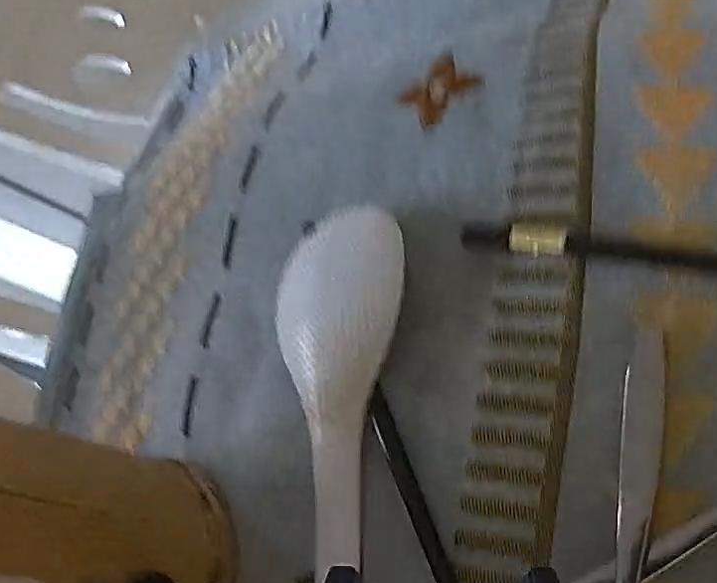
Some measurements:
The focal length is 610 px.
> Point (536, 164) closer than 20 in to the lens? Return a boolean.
True
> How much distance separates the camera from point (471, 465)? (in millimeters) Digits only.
178
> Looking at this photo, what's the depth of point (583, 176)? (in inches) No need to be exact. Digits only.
8
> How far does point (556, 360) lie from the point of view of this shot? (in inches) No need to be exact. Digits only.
7
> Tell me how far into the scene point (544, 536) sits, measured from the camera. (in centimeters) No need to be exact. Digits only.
16
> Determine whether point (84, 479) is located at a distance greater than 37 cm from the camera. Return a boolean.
False
